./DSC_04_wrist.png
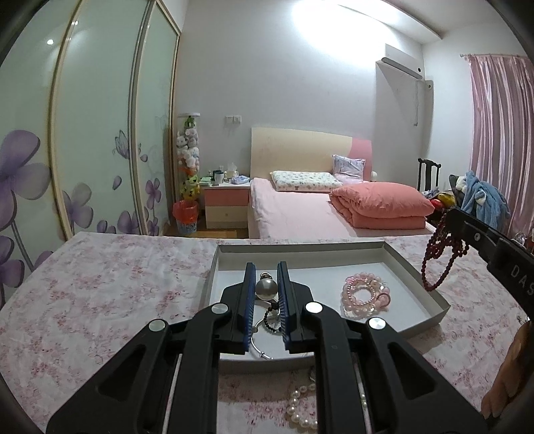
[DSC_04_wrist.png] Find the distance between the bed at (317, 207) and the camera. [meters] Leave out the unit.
1.56
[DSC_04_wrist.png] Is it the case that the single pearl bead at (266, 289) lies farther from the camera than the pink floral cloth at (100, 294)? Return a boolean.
false
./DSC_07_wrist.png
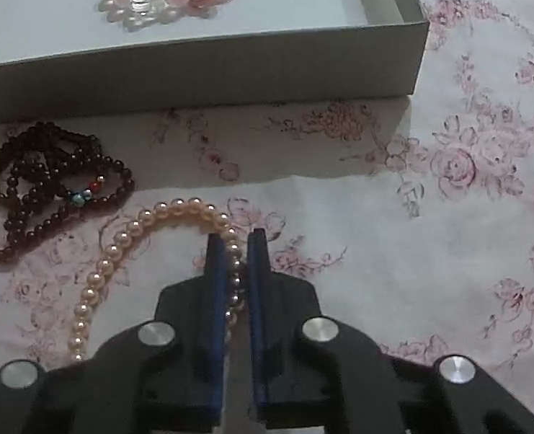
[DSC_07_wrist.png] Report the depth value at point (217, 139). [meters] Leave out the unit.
0.16
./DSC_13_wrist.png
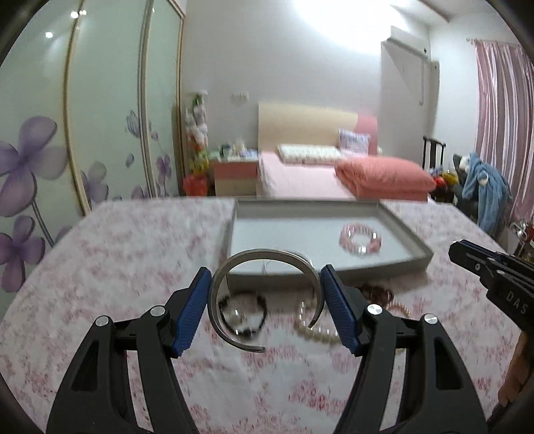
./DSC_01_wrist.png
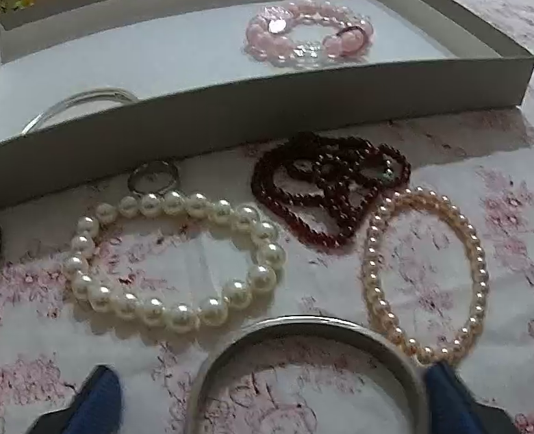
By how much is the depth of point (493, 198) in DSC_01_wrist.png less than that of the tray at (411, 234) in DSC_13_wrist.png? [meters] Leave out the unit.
0.16
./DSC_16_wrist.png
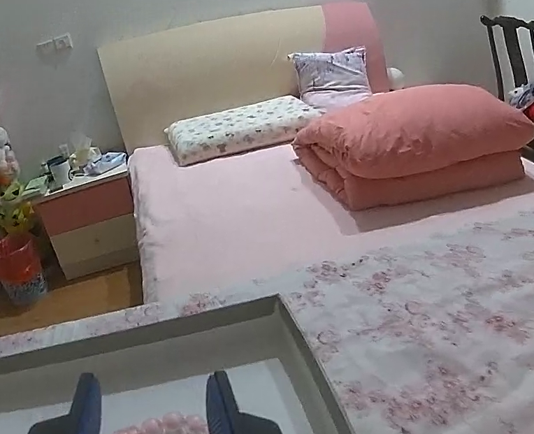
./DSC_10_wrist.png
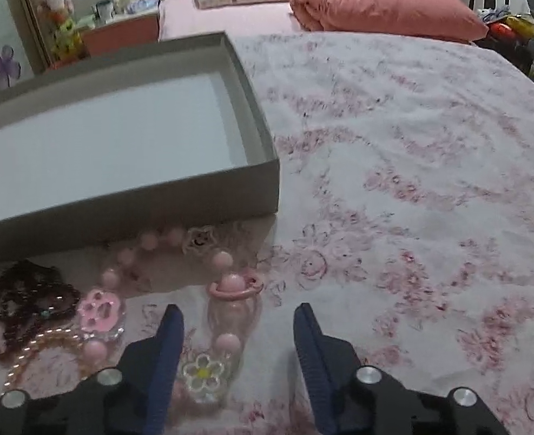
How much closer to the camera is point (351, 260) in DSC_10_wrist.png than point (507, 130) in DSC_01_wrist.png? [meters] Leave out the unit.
0.04
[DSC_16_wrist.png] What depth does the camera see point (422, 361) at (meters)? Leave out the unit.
0.27
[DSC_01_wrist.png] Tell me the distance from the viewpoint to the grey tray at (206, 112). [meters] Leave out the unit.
0.17
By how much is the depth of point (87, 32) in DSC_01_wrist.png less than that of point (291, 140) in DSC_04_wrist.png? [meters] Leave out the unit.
1.85
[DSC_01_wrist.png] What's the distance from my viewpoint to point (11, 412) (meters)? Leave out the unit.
0.11
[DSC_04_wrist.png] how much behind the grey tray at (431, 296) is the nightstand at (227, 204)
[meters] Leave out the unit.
1.79
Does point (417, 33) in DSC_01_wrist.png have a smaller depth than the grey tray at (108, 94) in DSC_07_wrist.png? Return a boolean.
false
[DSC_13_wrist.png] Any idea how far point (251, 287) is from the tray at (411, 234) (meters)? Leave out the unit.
0.31
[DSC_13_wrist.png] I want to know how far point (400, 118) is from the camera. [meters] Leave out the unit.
2.18
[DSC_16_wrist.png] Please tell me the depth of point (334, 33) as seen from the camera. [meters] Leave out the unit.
2.19
